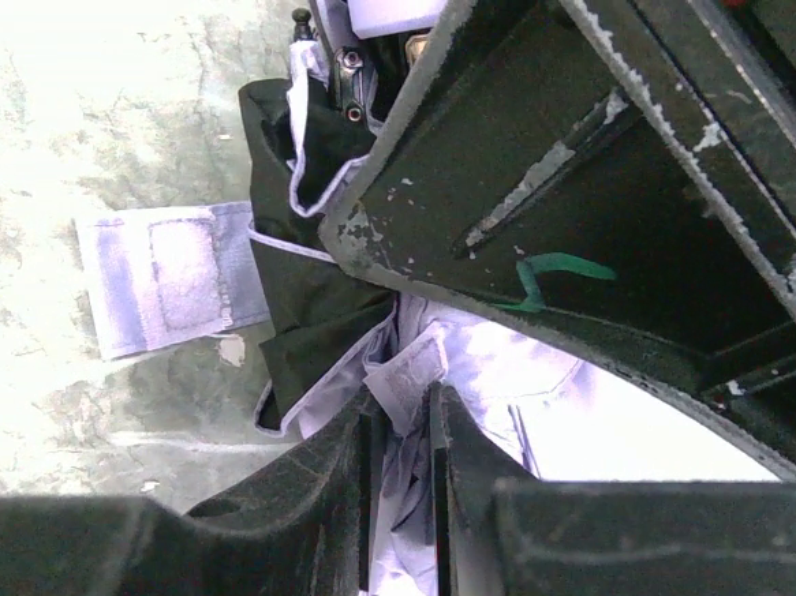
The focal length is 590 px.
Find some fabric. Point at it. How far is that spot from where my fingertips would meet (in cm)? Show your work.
Where the fingertips would meet: pixel (405, 399), depth ~ 14.9 cm
Fabric: pixel (169, 269), depth ~ 13.2 cm
Ahead = object depth - fingertip depth = 13.2 - 14.9 = -1.7 cm
Right of the fingertips ~ -5.2 cm
Down from the fingertips ~ -3.1 cm
Total distance = sqrt(ahead**2 + right**2 + down**2) = sqrt((-1.7)**2 + (-5.2)**2 + (-3.1)**2) = 6.3 cm
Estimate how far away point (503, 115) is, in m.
0.089
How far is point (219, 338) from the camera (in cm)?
14.4
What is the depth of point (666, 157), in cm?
7.9
